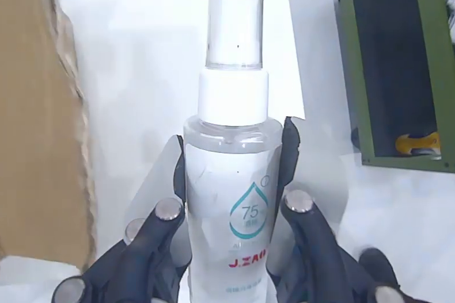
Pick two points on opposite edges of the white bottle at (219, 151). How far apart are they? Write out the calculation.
True size ~ 3.6 cm
Edges: (184, 149), (279, 155)
Size in pixels = sqrt((279 - 184)**2 + (155 - 149)**2) = 95 px
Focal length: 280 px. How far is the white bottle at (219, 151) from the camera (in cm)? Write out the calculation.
Distance = focal length * true size / size in pixels = 280 * 3.6 / 95 = 10.6 cm
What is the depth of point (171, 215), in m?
0.084
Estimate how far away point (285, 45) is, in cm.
34.9
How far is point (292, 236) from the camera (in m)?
0.082
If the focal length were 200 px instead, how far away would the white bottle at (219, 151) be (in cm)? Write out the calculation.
Distance = focal length * true size / size in pixels = 200 * 3.6 / 95 = 7.6 cm
